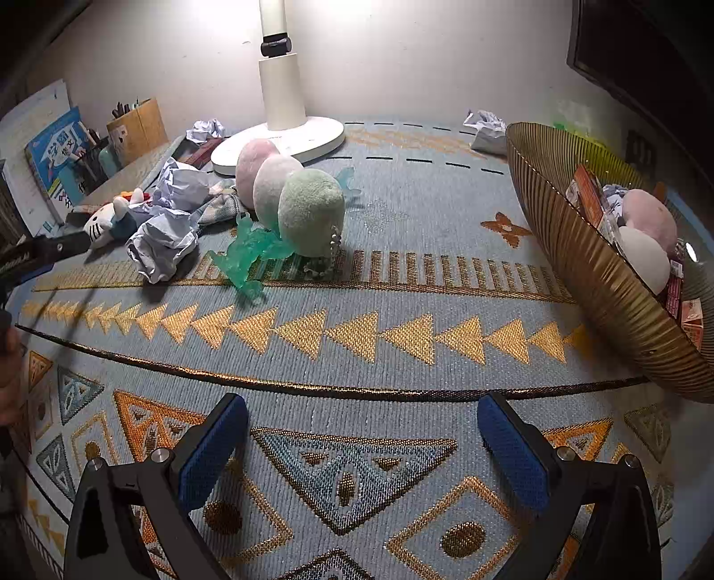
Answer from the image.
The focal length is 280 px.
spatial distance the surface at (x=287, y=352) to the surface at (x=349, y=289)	4.7 centimeters.
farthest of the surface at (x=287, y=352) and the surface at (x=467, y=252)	The surface at (x=467, y=252).
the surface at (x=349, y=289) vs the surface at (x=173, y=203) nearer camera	The surface at (x=349, y=289).
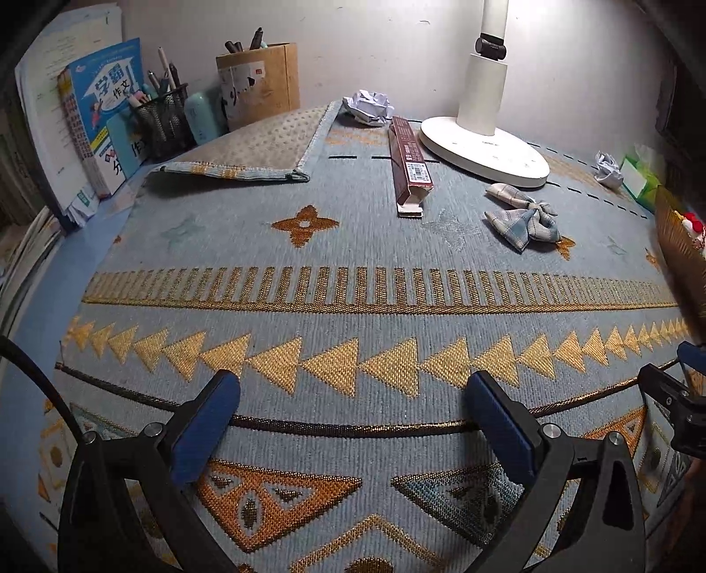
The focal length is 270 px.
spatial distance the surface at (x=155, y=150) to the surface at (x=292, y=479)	41.6 centimeters.
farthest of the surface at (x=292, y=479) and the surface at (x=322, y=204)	The surface at (x=322, y=204).
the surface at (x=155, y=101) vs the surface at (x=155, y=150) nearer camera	The surface at (x=155, y=101).
